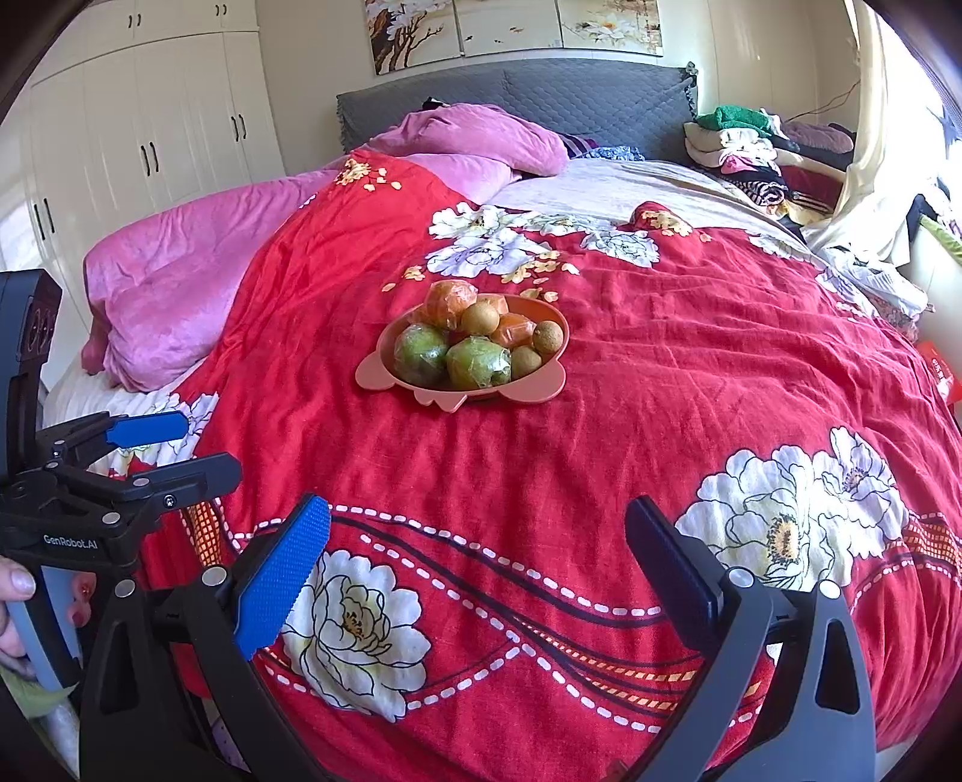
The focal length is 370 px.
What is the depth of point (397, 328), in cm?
32.1
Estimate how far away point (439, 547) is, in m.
0.18
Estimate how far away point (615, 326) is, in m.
0.29
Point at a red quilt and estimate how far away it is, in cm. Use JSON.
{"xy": [475, 625], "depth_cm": 14.3}
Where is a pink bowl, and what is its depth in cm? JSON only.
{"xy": [376, 376], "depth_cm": 27.4}
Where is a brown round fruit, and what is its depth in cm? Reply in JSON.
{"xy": [479, 319], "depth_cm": 26.3}
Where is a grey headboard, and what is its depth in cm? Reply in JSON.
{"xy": [609, 101], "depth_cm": 138.4}
